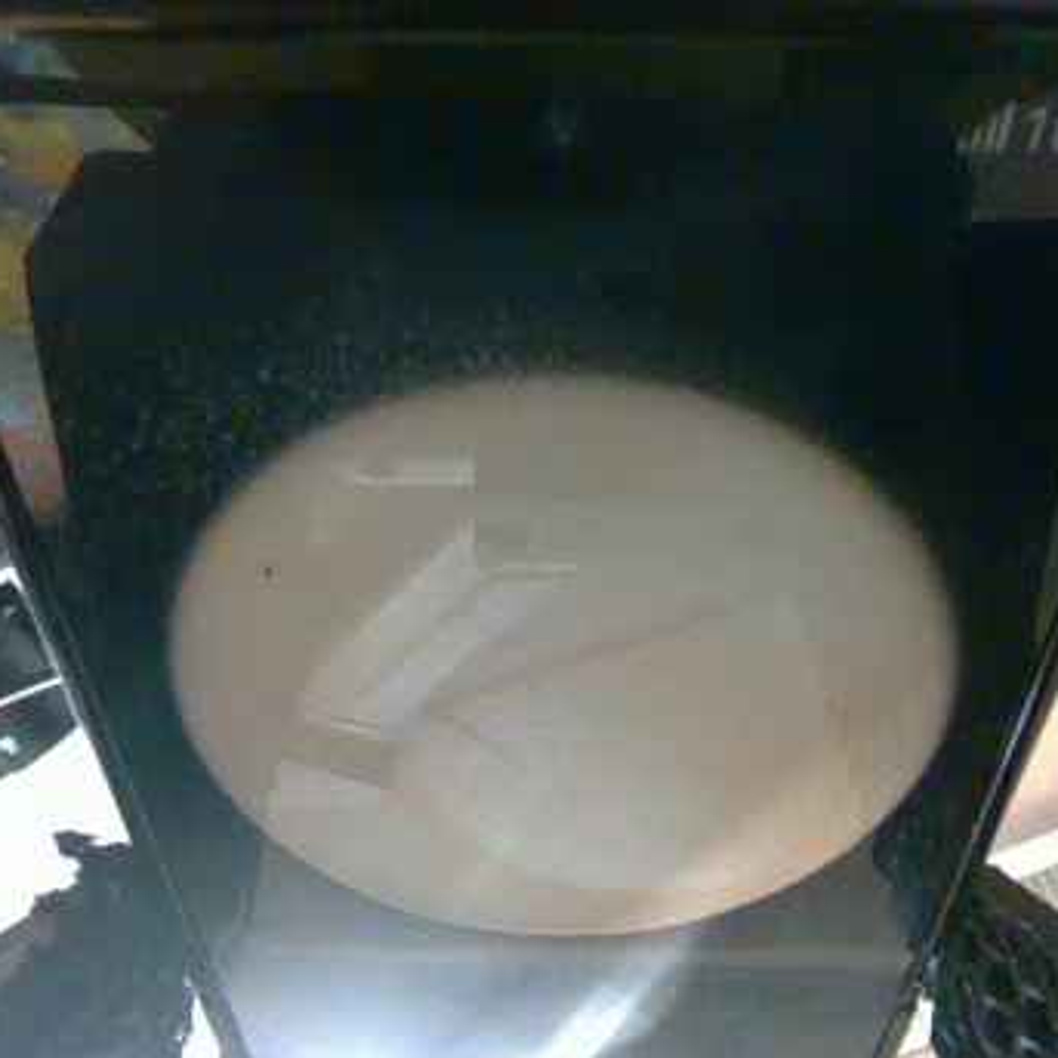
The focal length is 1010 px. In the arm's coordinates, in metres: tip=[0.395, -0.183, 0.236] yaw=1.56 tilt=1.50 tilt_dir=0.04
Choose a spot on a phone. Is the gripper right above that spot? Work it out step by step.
Phone: pixel (572, 704)
Going straight down, the gripper lands at: (567, 910)
Offset right in the picture ≈ 0.016 m
Offset up in the picture ≈ 0.010 m
Picture right, in the arm's axes = (cos(yaw), sin(yaw)) = (cos(1.56), sin(1.56)) = (0.011, 1.000)
Picture up, in the arm's axes = (-sin(yaw), cos(yaw)) = (-1.000, 0.011)
Move = offset right × picture right + offset up × picture up = 0.016 × (0.011, 1.000) + 0.010 × (-1.000, 0.011) = (-0.010, 0.016) m
Goal = tip + move = (0.395, -0.183) + (-0.010, 0.016) = (0.385, -0.167) m
Length of the move = √((-0.010)² + 0.016²) = 0.019 m
Lined up (within 0.02 m)? 0.019 < 0.02, so yes
